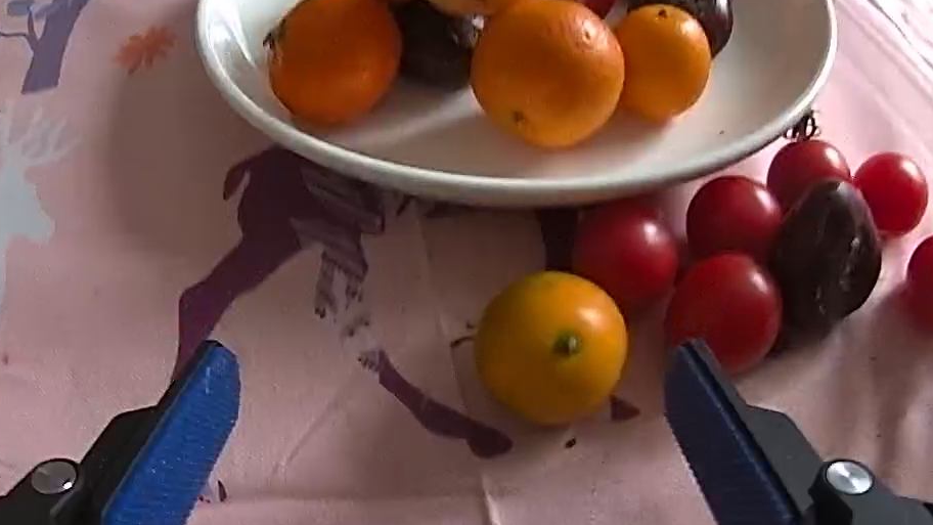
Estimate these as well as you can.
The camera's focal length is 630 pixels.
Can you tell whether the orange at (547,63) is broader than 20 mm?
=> yes
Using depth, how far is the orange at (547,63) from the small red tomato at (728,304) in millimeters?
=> 83 mm
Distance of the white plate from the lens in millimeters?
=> 207 mm
